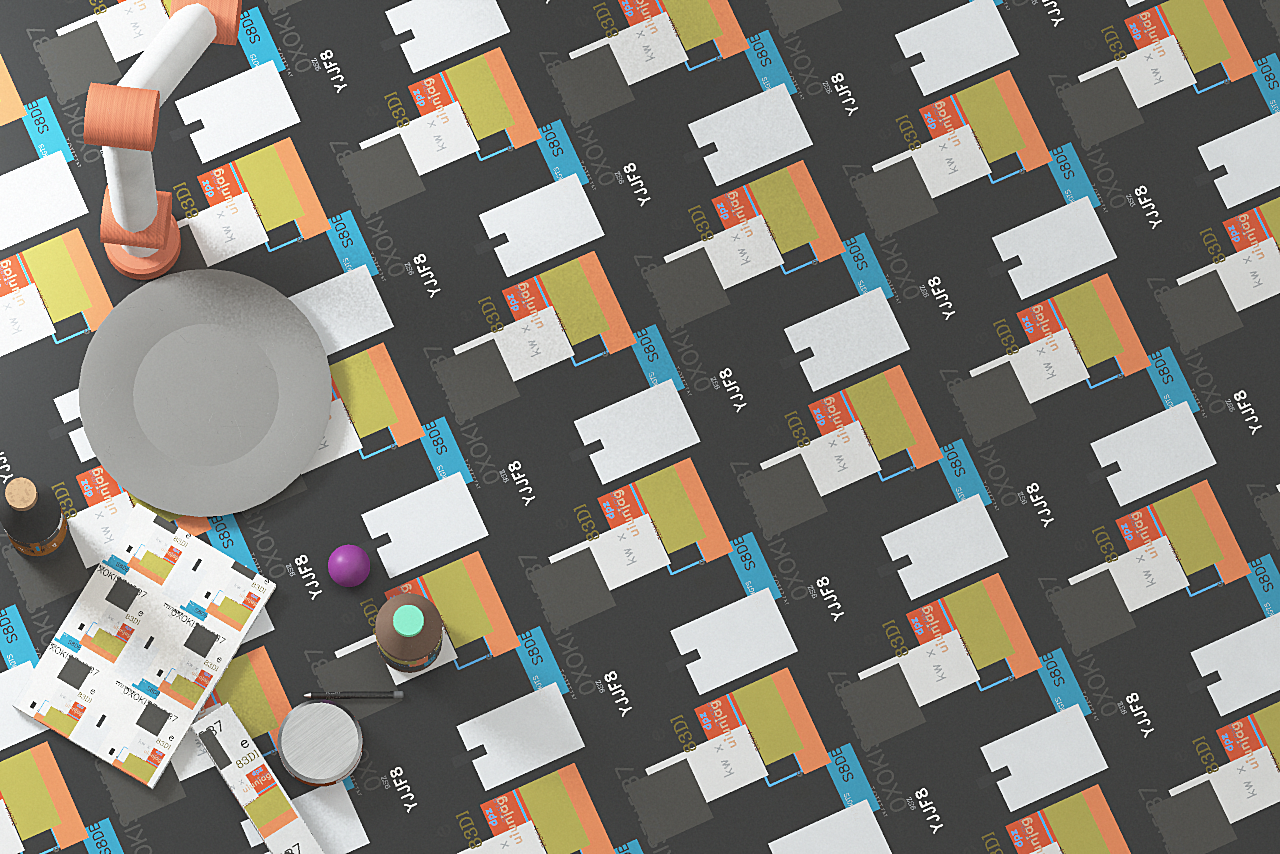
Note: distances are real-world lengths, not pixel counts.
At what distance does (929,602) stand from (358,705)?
58.9 centimetres

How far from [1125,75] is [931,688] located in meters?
0.678

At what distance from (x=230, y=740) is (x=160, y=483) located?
278 millimetres

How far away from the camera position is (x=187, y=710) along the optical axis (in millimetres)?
4892

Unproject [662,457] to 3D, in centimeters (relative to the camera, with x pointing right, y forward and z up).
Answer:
(2.3, 497.4, -3.1)

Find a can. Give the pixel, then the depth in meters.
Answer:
(320, 742), 4.869 meters

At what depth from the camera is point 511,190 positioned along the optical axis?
5.022m

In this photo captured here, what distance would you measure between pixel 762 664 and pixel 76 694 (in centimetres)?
69.2

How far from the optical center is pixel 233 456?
16.250 feet

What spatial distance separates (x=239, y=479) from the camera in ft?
16.215

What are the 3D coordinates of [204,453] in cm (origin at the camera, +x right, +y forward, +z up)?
(-44.3, 495.3, -2.7)

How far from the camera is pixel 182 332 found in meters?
4.976

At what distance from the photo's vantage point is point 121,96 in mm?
4589

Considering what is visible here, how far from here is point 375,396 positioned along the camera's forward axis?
16.322 ft

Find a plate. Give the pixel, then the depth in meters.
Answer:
(205, 392), 4.965 meters

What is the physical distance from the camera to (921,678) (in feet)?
16.211
